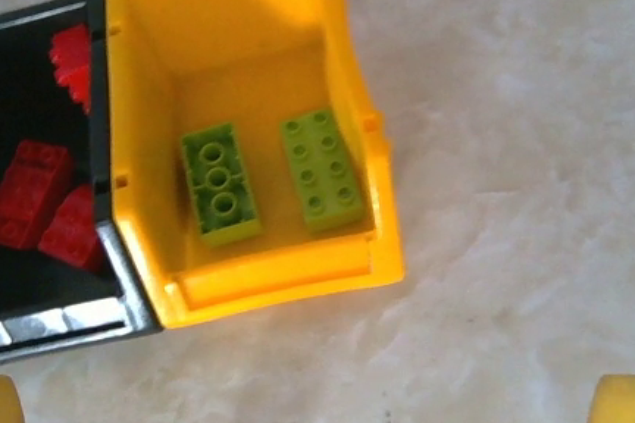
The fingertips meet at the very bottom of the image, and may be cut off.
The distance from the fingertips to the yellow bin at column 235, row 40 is two hundred ninety-three millimetres.
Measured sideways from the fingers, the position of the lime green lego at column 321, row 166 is ten millimetres to the right.
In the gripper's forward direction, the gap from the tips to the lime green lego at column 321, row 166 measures two hundred sixteen millimetres.
